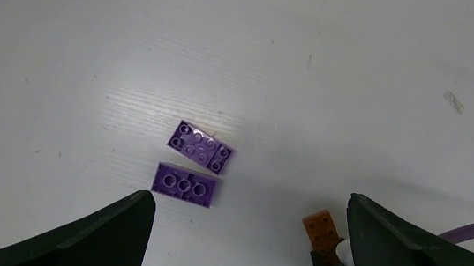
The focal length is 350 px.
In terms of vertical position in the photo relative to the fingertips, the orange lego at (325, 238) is further down.
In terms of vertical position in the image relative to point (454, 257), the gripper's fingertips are further up.
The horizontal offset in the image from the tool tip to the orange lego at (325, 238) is 7.8 centimetres right.
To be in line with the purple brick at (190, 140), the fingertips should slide 6.8 centimetres left.
